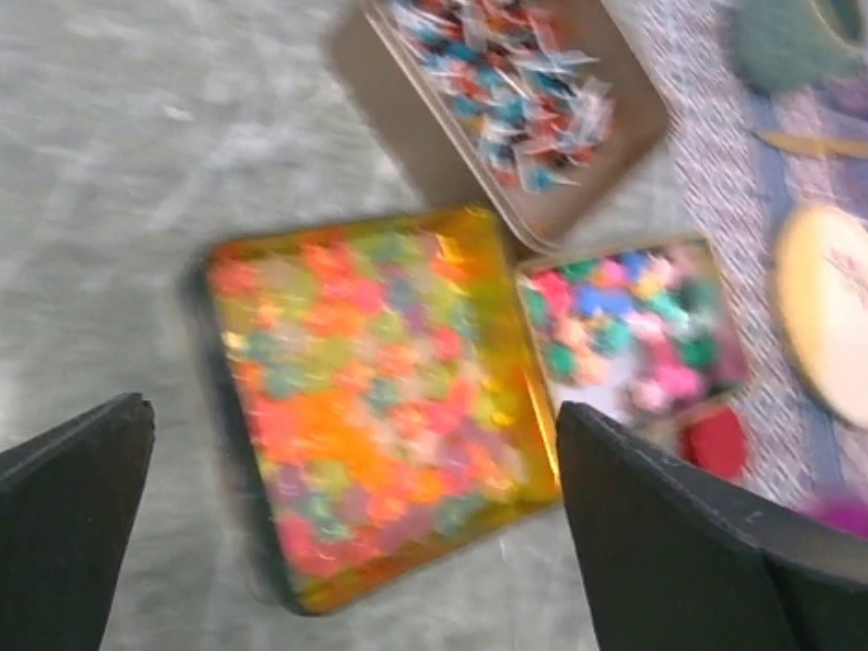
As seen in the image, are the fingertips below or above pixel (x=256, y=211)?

Below

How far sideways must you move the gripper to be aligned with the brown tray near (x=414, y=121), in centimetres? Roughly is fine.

Right: 2 cm

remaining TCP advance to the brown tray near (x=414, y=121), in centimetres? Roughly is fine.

About 27 cm

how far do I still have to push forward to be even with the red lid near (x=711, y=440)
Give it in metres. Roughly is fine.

About 0.19 m

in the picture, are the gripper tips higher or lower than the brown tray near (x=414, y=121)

Lower

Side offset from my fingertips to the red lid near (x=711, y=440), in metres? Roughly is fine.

Right: 0.24 m

